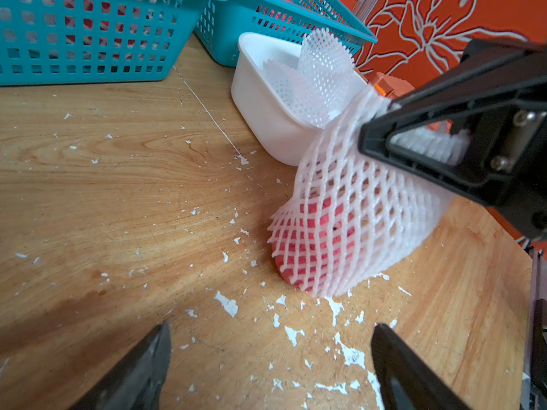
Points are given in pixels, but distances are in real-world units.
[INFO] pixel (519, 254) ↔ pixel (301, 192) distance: 59.2 cm
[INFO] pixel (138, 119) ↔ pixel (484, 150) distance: 25.5 cm
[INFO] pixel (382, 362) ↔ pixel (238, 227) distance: 14.4 cm
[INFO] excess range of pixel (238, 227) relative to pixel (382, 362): 12.1 cm
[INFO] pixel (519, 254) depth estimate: 48.4 cm
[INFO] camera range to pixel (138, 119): 22.0 cm
